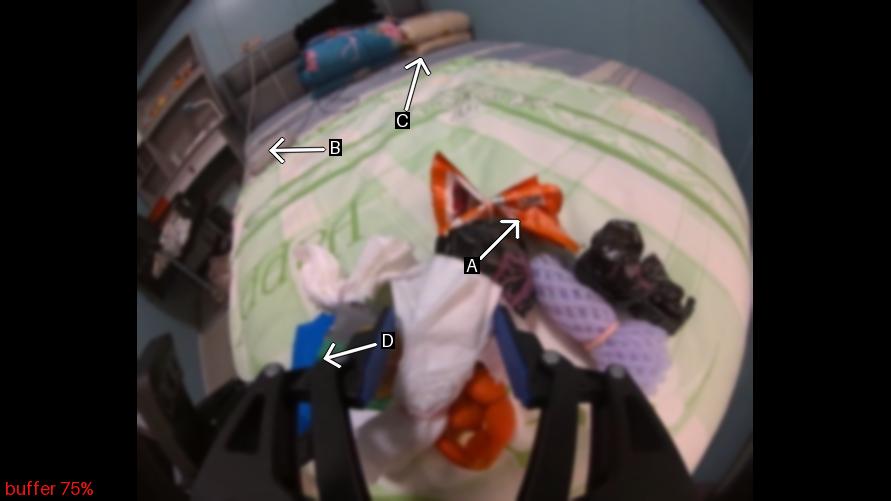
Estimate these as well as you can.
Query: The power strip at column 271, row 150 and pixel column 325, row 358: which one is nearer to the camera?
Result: Pixel column 325, row 358.
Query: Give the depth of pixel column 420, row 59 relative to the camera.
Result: 1060 millimetres.
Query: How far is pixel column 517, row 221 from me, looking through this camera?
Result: 182 millimetres.
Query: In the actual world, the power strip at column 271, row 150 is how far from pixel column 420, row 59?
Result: 1007 millimetres.
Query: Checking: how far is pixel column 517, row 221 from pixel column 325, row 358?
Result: 162 millimetres.
